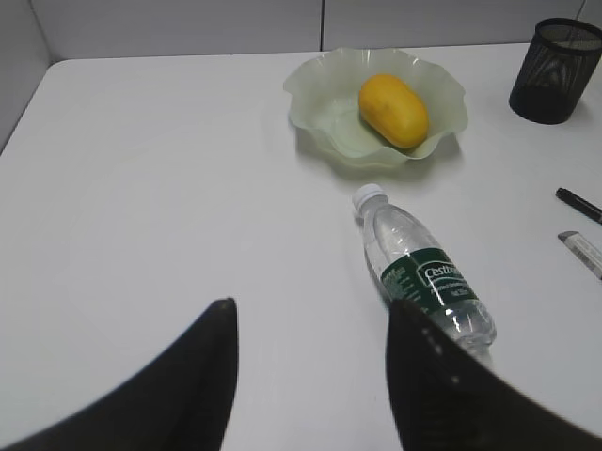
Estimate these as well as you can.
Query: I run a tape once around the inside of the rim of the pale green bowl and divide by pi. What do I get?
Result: 18.8 centimetres
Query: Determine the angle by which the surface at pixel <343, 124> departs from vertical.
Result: 89 degrees
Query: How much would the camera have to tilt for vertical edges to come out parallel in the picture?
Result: 50 degrees
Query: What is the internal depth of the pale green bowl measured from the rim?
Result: 5.1 centimetres
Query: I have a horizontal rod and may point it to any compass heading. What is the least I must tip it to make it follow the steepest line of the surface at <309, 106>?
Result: 60 degrees
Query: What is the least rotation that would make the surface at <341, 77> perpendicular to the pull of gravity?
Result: 56 degrees
